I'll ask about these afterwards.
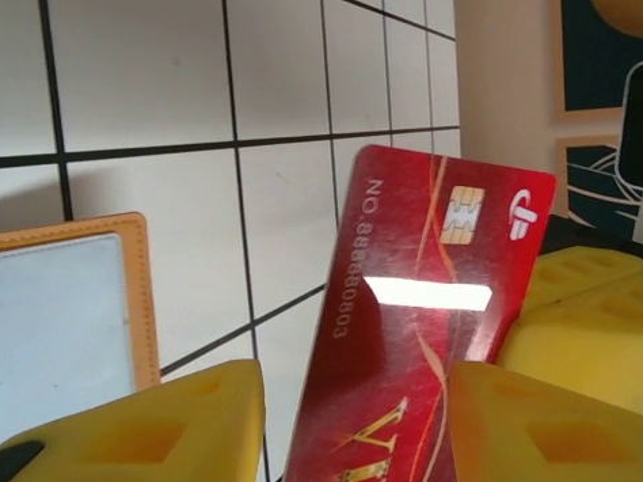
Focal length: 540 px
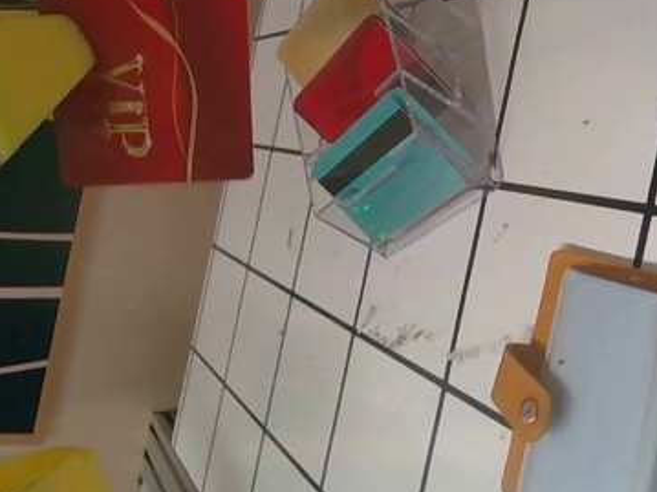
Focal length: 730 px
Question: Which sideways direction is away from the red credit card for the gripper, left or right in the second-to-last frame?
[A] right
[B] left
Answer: B

